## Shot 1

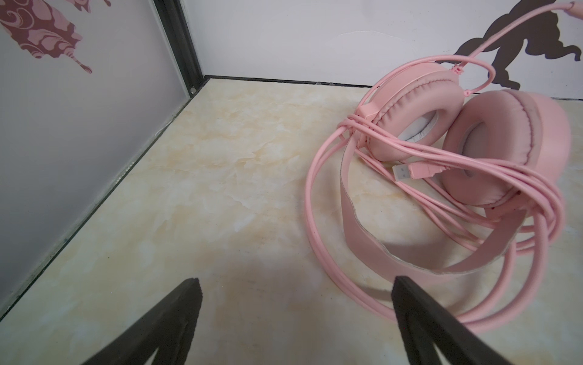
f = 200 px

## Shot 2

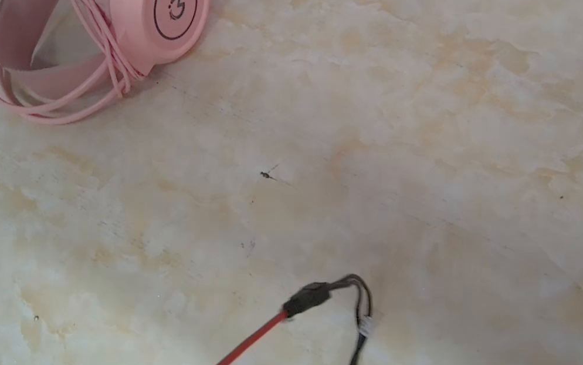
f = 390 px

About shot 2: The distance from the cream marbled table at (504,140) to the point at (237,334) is 0.254 metres.
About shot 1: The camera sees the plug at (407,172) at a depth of 0.196 metres.
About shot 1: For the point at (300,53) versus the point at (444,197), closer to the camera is the point at (444,197).
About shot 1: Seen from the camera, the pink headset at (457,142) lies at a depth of 0.203 metres.
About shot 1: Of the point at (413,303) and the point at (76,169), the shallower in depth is the point at (413,303).
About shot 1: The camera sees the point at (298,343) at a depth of 0.143 metres.
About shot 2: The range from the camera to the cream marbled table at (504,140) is 0.334 metres.
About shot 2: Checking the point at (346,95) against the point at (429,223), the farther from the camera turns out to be the point at (346,95).
